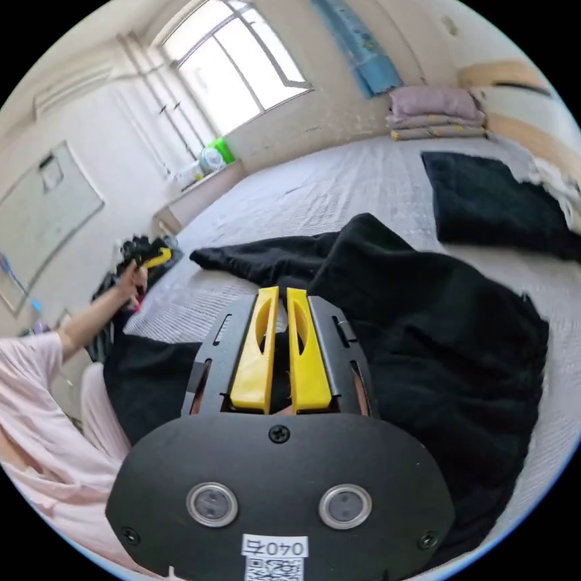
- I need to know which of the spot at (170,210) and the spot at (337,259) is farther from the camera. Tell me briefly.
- The farther one is the spot at (170,210).
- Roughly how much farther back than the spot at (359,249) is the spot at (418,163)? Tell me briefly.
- 33.0cm more distance.
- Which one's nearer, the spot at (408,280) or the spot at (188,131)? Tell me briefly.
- Going with the spot at (408,280).
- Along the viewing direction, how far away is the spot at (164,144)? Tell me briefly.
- 161.7cm from the camera.
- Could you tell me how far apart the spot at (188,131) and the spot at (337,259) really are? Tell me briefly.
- Close to 293.4cm.
